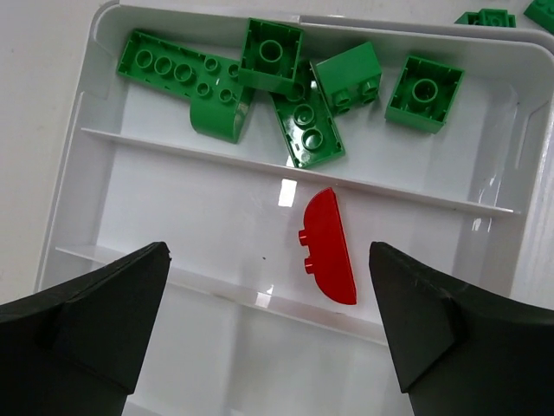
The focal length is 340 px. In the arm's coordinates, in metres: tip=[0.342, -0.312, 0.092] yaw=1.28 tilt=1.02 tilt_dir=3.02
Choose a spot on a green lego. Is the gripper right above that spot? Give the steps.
Green lego: pixel (428, 84)
Spot straight below the gripper: (298, 249)
Error right in the picture: about 0.078 m
Error up in the picture: about 0.090 m
Picture right, in the arm's axes = (cos(yaw), sin(yaw)) = (cos(1.28), sin(1.28)) = (0.287, 0.958)
Picture up, in the arm's axes = (-sin(yaw), cos(yaw)) = (-0.958, 0.287)
Move = error right * picture right + error up * picture up = 0.078 * (0.287, 0.958) + 0.090 * (-0.958, 0.287) = (-0.064, 0.101) m
Target = tip + move = (0.342, -0.312) + (-0.064, 0.101) = (0.278, -0.211) m
Distance to move = sqrt((-0.064)^2 + 0.101^2) = 0.120 m
Lined up (within 0.02 m)? 0.120 >= 0.02, so no
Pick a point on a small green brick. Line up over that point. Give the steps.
Small green brick: pixel (349, 77)
Spot straight below the gripper: (298, 249)
Error right in the picture: about 0.037 m
Error up in the picture: about 0.093 m
Picture right, in the arm's axes = (cos(yaw), sin(yaw)) = (cos(1.28), sin(1.28)) = (0.287, 0.958)
Picture up, in the arm's axes = (-sin(yaw), cos(yaw)) = (-0.958, 0.287)
Move = error right * picture right + error up * picture up = 0.037 * (0.287, 0.958) + 0.093 * (-0.958, 0.287) = (-0.078, 0.062) m
Target = tip + move = (0.342, -0.312) + (-0.078, 0.062) = (0.264, -0.250) m
Distance to move = sqrt((-0.078)^2 + 0.062^2) = 0.100 m
Lined up already (within 0.02 m)? 0.100 >= 0.02, so no
